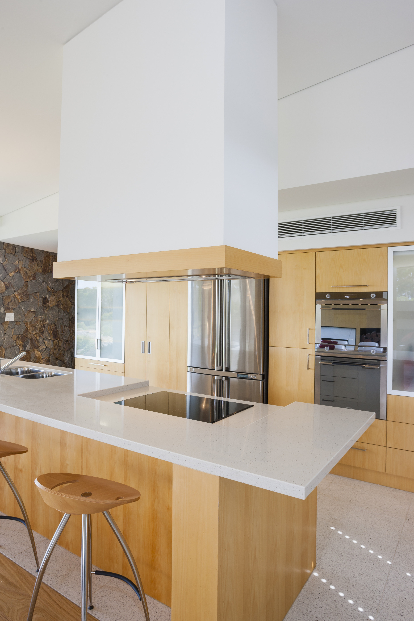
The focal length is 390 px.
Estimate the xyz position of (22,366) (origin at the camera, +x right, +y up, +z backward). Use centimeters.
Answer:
(-155, -47, -324)

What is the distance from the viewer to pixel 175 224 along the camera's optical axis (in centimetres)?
173

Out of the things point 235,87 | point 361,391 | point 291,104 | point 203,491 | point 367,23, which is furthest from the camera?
point 361,391

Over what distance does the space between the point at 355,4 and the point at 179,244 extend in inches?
58.3

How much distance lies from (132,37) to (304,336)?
258 cm

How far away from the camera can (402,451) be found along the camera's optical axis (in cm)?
305

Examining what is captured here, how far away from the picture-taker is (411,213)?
2.93 m

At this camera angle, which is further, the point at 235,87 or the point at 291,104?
the point at 291,104

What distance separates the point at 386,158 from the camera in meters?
2.36

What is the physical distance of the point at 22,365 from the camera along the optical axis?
3271mm

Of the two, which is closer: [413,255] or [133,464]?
[133,464]

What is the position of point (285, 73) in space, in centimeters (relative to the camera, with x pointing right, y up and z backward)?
(50, 150, -242)

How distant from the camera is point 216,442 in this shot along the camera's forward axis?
4.62 ft

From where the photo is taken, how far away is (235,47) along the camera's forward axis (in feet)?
5.39

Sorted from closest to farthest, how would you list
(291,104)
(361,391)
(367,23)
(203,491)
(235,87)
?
(203,491)
(235,87)
(367,23)
(291,104)
(361,391)

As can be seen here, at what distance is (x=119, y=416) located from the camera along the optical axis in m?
1.73

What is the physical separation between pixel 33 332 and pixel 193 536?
533cm

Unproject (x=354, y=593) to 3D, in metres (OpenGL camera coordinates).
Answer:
(0.72, -1.39, -1.94)

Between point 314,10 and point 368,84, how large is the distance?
66 cm

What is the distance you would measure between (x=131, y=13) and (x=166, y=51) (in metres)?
0.37

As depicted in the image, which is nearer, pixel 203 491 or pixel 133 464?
pixel 203 491

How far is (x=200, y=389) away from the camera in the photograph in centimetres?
389

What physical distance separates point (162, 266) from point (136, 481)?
1016mm
